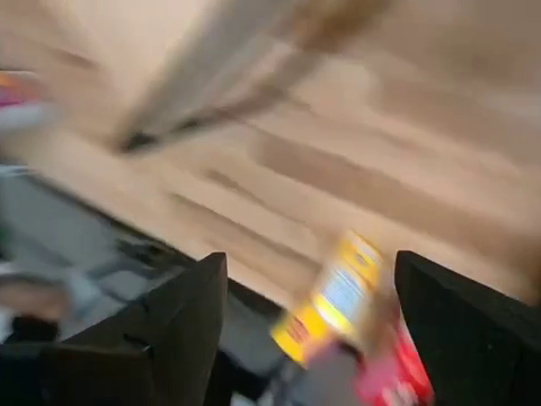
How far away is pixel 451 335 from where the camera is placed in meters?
0.076

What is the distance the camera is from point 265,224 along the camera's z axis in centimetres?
44.0

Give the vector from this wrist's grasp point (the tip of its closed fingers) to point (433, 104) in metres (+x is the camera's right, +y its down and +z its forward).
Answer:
(0.123, -0.102, 0.194)

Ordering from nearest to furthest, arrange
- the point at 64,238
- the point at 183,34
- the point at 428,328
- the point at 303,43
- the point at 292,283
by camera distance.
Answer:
the point at 428,328
the point at 303,43
the point at 183,34
the point at 292,283
the point at 64,238

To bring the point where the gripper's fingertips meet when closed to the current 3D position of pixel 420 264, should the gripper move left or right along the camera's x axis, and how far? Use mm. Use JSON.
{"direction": "right", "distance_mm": 25}

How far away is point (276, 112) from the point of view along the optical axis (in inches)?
14.70

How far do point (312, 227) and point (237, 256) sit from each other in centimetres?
12.7

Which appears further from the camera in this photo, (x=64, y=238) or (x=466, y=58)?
(x=64, y=238)

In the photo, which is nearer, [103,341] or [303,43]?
[103,341]

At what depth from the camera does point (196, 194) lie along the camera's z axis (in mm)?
475

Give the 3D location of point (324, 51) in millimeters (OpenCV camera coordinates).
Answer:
(48, -136, 327)

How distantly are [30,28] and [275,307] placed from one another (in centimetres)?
48.6

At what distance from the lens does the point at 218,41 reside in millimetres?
370

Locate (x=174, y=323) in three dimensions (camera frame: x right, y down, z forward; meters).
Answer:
(-0.017, 0.021, 0.066)

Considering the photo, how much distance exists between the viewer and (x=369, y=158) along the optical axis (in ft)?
1.143

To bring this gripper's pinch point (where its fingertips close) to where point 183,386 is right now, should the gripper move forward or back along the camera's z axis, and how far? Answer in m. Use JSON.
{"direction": "back", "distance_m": 0.037}

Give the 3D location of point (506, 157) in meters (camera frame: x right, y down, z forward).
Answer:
(0.196, -0.038, 0.294)

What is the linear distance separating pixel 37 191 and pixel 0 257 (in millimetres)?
240

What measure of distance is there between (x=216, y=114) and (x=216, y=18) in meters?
0.096

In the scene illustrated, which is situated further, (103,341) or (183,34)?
(183,34)

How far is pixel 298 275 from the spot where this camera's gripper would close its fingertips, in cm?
34.9

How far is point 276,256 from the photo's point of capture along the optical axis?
17.89 inches

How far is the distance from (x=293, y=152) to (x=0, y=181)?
61.4 centimetres

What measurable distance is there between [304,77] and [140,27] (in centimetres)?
20.0

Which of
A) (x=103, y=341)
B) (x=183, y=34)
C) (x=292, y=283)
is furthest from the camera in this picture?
(x=292, y=283)

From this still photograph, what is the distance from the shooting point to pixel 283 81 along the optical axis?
35.6cm

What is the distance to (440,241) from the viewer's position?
0.349m
